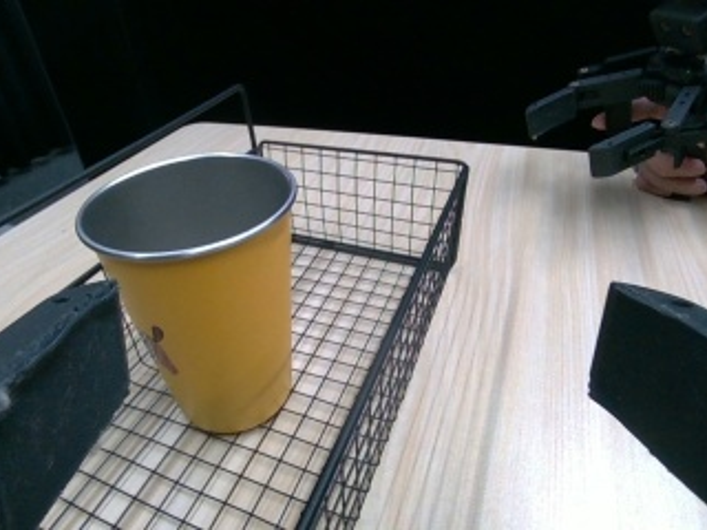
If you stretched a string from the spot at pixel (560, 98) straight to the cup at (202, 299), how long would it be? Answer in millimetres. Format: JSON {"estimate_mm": 337}
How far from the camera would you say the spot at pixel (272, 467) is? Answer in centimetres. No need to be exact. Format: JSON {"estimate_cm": 22}
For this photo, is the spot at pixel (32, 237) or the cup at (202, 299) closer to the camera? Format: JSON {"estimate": "cup at (202, 299)"}
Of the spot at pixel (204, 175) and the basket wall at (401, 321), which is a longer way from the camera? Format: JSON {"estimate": "spot at pixel (204, 175)"}
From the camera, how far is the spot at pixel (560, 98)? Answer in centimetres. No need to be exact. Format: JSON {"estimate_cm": 38}
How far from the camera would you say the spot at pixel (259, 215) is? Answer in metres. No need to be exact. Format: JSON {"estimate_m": 0.22}
